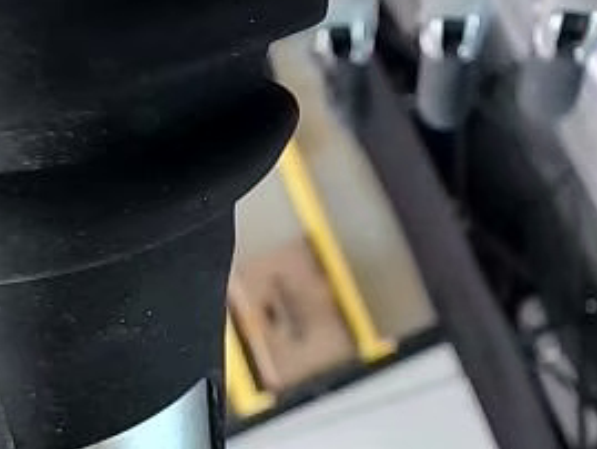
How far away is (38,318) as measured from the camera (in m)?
0.068

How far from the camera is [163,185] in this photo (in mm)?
62

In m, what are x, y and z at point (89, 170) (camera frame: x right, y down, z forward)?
(-0.018, -0.005, 0.060)

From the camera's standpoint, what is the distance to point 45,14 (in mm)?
50

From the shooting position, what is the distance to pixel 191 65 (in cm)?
5.9

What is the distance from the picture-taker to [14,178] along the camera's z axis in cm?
5.9

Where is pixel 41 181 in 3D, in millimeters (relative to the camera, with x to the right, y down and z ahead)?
(-22, -4, 59)

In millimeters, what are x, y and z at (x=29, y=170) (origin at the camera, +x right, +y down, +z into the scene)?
(-23, -5, 59)

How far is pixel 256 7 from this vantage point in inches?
2.39

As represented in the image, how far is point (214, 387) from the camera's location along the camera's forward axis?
0.287ft

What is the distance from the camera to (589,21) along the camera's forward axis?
136 mm

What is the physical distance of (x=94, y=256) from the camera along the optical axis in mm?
62
